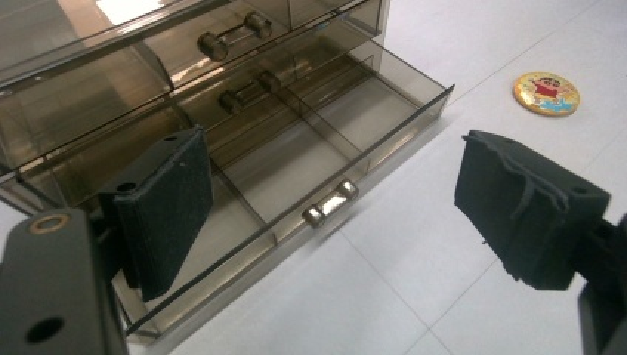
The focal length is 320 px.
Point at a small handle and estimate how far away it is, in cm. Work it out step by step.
Location: (321, 210)
Endpoints: (307, 222), (355, 185)
Size in the image = √((355 − 307)² + (222 − 185)²) = 61 px
Actual size ≈ 3.4 cm
Depth = focal length × actual size / size in the image = 320 × 3.4 / 61 = 17.8 cm
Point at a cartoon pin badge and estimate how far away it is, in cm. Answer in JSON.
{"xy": [544, 92], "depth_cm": 23.5}
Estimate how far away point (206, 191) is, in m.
0.09
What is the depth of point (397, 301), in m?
0.16
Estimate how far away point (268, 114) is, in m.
0.23
